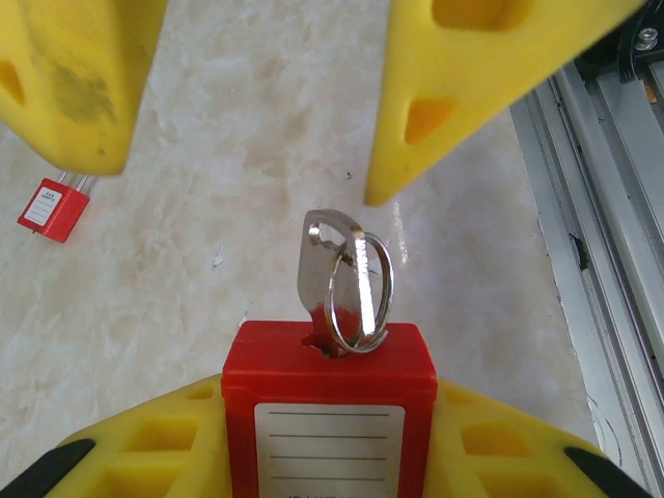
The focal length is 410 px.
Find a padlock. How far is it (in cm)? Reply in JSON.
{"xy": [54, 210], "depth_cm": 33.3}
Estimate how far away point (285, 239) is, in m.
0.287
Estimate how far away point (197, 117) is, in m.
0.351
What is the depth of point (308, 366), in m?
0.072
